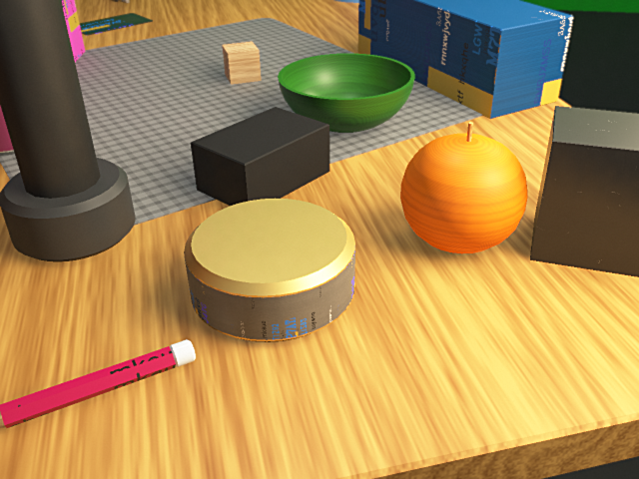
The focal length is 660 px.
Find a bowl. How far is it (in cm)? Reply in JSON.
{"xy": [346, 83], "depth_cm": 55.9}
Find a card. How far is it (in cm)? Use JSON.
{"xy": [112, 23], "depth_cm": 79.5}
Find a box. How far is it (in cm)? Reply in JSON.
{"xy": [472, 49], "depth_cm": 52.8}
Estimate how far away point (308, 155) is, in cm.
43.4
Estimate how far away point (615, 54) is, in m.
2.83
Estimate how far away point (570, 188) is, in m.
0.34
